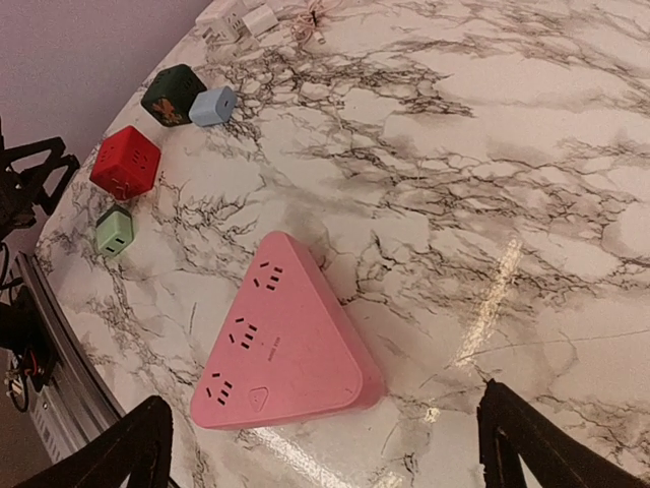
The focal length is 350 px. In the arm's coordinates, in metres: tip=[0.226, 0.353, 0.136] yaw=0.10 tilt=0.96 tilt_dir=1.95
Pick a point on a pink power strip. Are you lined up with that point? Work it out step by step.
Pink power strip: at (289, 360)
Where the gripper would land if lowered straight down: (393, 406)
Error right in the picture ≈ -0.051 m
Error up in the picture ≈ 0.030 m
Picture right, in the arm's axes = (cos(yaw), sin(yaw)) = (cos(0.10), sin(0.10)) = (0.995, 0.100)
Picture up, in the arm's axes = (-sin(yaw), cos(yaw)) = (-0.100, 0.995)
Move = error right × picture right + error up × picture up = -0.051 × (0.995, 0.100) + 0.030 × (-0.100, 0.995) = (-0.054, 0.025) m
Target = tip + move = (0.226, 0.353) + (-0.054, 0.025) = (0.172, 0.378) m
Length of the move = √((-0.054)² + 0.025²) = 0.060 m
Lined up (within 0.02 m)? 0.060 ≥ 0.02, so no
